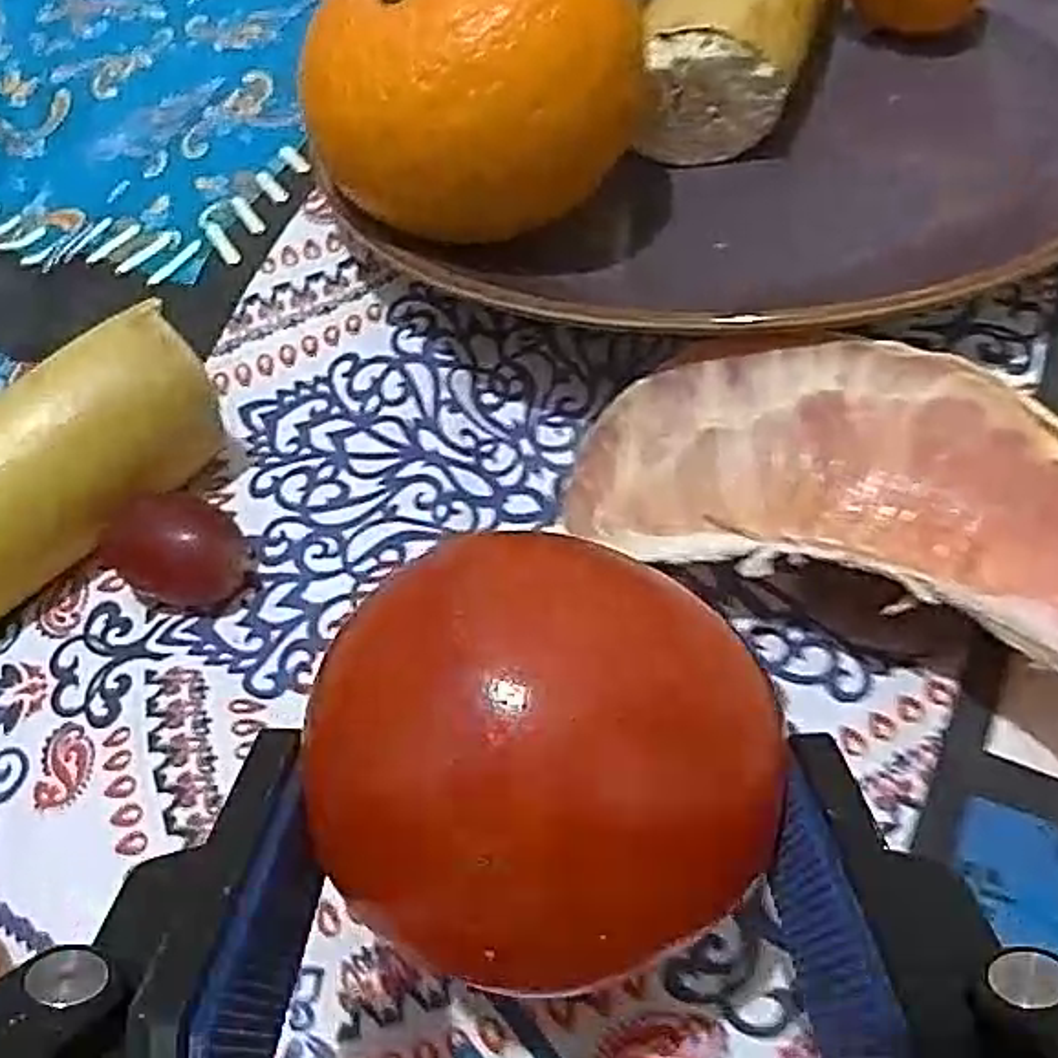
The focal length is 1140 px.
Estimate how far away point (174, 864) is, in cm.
8.9
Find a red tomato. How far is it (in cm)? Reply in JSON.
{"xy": [544, 751], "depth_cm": 9.4}
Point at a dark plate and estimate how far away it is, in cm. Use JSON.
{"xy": [930, 172], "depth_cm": 21.8}
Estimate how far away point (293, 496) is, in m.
0.206
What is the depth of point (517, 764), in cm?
9.4
